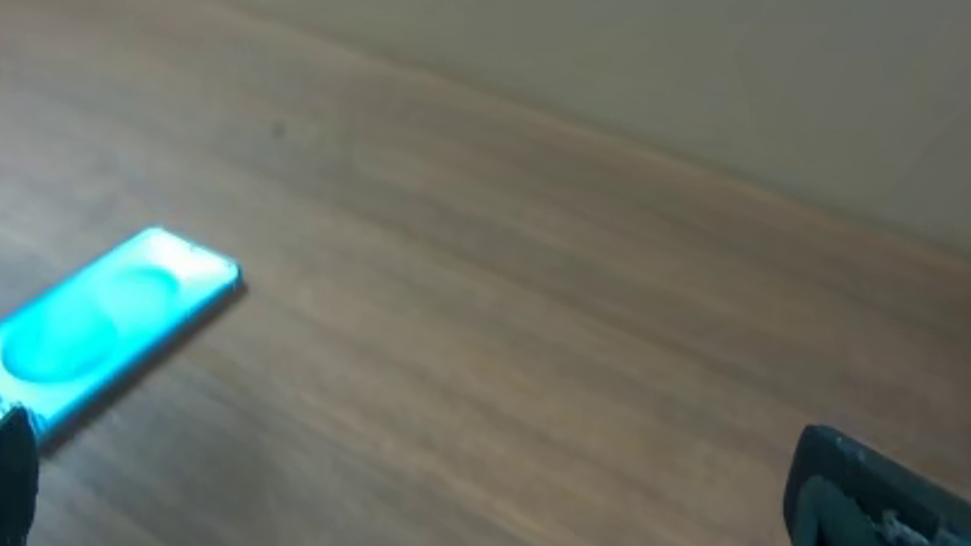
Q: Compute the lateral displacement of the phone from the center of the fingertips.
A: Left: 6.5 in
Q: After going 10 in forward, am I still short of the phone? True or false?
A: False
